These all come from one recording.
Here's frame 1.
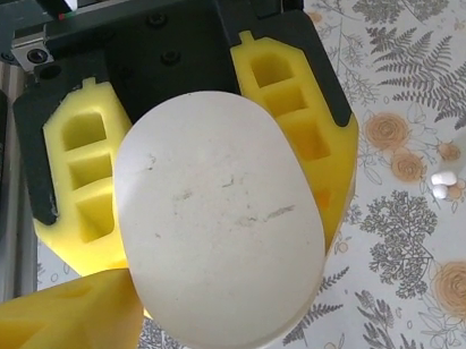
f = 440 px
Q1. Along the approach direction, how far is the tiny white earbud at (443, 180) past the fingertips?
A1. About 9.1 in.

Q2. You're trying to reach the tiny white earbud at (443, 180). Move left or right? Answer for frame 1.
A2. Right.

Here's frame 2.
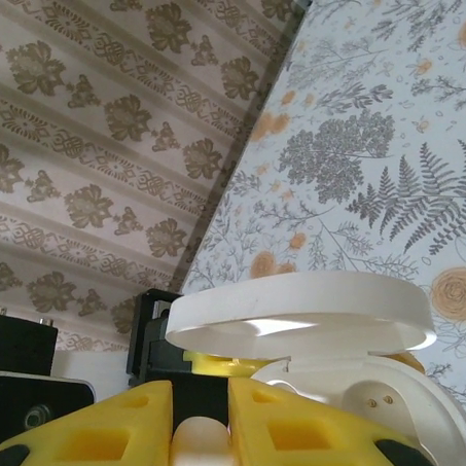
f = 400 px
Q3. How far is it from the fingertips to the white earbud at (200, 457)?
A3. About 0.5 in.

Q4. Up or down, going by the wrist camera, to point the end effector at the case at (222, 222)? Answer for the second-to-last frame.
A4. Up.

